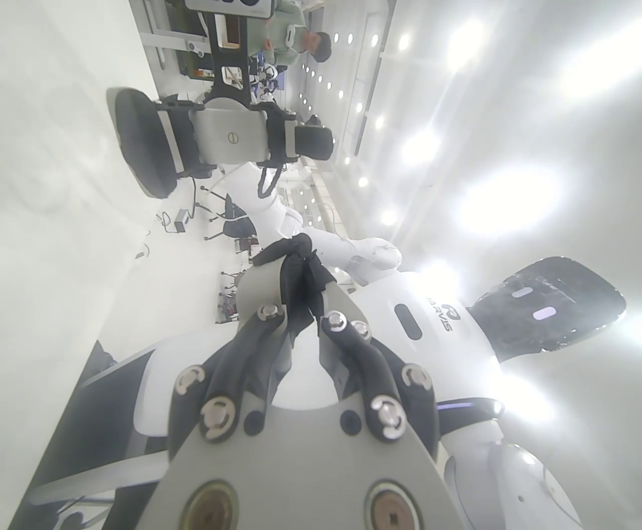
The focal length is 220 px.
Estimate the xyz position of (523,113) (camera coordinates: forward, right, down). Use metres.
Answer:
(2.244, 2.160, -1.507)

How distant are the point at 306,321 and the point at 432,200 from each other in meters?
4.166

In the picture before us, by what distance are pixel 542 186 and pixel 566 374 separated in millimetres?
1982

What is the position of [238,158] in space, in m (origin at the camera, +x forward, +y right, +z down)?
(0.236, -0.074, -0.111)

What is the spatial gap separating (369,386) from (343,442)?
0.017 m

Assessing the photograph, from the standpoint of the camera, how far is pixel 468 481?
31.6 centimetres

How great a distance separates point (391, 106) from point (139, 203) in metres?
5.311

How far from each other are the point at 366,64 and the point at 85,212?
20.933ft

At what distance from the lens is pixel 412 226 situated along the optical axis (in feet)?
13.837

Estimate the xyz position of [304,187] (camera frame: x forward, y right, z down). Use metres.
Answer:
(6.445, -0.133, -2.193)

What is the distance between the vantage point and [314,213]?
6186 mm

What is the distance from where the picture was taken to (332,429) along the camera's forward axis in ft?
0.209

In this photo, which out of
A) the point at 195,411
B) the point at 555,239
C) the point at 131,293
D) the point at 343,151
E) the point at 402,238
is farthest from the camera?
the point at 343,151

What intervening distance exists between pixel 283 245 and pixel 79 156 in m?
0.338

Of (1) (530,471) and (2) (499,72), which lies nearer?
(1) (530,471)

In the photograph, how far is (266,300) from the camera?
10.8 cm

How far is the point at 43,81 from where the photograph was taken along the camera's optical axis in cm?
24.2

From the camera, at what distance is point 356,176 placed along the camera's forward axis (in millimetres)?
5871

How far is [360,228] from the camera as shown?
5632 millimetres

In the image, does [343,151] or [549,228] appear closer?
[549,228]

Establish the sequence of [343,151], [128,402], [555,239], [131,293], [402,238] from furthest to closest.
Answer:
[343,151] > [402,238] > [555,239] > [131,293] > [128,402]

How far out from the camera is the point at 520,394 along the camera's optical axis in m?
2.669

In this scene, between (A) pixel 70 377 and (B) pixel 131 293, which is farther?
(B) pixel 131 293
